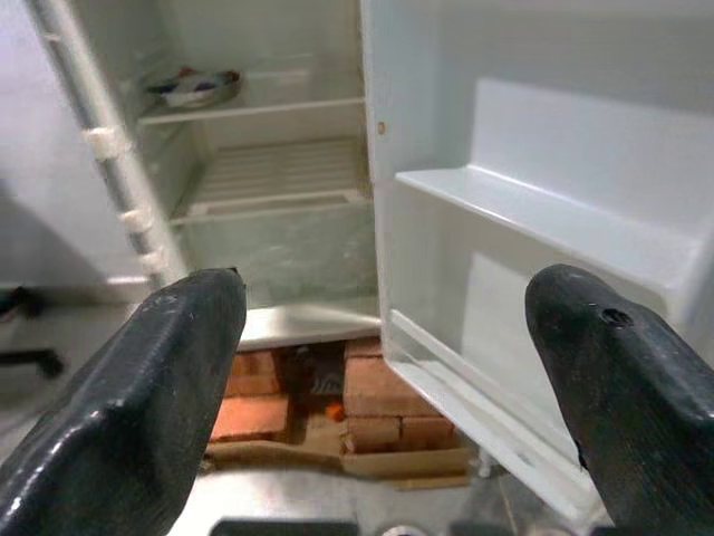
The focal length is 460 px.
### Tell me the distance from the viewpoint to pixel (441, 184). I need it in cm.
49 centimetres

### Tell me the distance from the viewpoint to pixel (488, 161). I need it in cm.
48 centimetres

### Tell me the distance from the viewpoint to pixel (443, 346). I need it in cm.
61 centimetres

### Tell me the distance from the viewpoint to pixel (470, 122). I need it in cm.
48 centimetres

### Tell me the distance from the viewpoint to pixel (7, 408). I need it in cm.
101 centimetres

